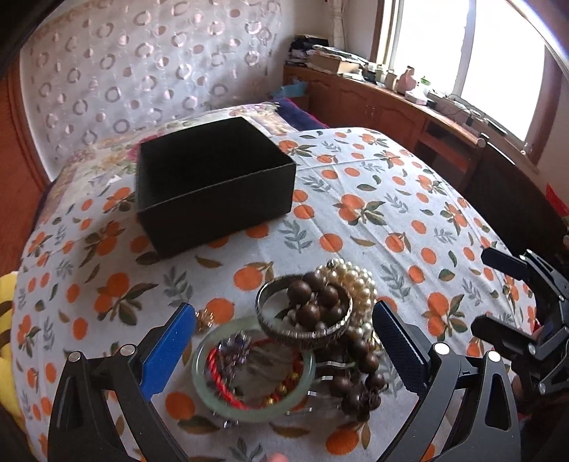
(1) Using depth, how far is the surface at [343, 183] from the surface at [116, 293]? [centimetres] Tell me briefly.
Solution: 27 cm or so.
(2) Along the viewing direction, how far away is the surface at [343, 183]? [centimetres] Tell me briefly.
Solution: 25 cm, roughly.
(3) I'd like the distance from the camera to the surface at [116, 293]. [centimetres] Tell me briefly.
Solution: 14 cm, roughly.
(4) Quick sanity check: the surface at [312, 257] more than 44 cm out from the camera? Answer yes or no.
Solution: no
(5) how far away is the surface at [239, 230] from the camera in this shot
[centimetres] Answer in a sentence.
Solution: It's 19 cm away.
